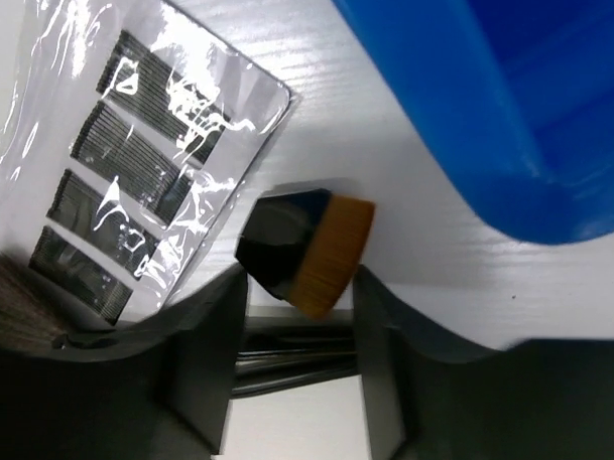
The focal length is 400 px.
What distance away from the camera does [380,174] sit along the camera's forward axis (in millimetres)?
135

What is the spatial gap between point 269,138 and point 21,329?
134 millimetres

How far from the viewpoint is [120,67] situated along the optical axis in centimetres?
13.2

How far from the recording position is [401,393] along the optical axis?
67mm

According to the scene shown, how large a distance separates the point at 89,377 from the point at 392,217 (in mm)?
111

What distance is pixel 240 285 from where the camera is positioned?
0.14 metres

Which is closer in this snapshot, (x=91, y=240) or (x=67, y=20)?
(x=67, y=20)

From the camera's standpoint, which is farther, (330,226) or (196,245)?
(196,245)

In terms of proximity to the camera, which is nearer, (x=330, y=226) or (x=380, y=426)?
(x=380, y=426)

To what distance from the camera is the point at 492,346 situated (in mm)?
156

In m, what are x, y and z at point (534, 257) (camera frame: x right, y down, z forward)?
(0.081, 0.010, 0.139)

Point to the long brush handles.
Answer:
(285, 361)

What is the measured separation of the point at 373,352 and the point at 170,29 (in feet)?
0.38

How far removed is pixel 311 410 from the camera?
0.18 meters

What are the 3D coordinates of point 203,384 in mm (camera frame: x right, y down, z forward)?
(-24, 36, 94)

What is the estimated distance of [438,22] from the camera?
42 mm

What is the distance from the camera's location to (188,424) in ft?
0.27

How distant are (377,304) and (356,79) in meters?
0.07
